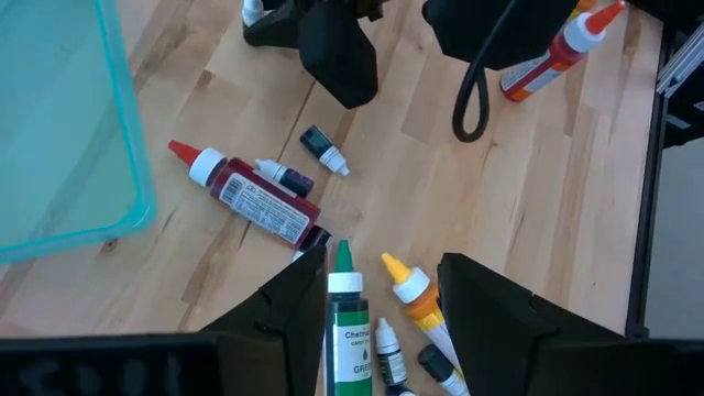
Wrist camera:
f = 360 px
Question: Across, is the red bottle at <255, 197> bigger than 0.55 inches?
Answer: Yes.

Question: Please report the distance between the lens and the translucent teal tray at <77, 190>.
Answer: Depth: 10.1 inches.

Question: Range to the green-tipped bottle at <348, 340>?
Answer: Somewhere near 9.7 inches.

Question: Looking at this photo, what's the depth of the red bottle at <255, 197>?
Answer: Looks like 9.9 inches.

